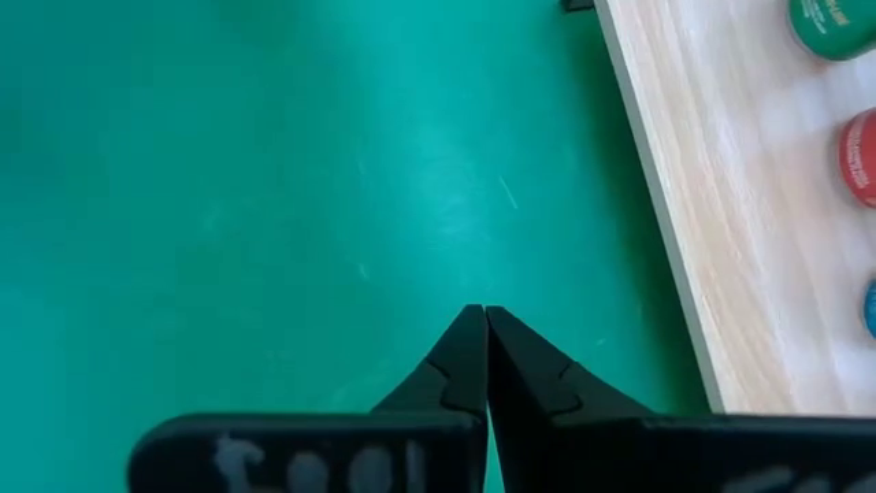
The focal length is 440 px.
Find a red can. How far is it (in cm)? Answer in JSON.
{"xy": [856, 144], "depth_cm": 26.3}
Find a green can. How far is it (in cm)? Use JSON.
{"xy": [831, 22], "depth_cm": 25.8}
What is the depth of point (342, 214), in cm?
26.9
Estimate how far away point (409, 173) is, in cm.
27.9
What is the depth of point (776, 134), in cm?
27.3
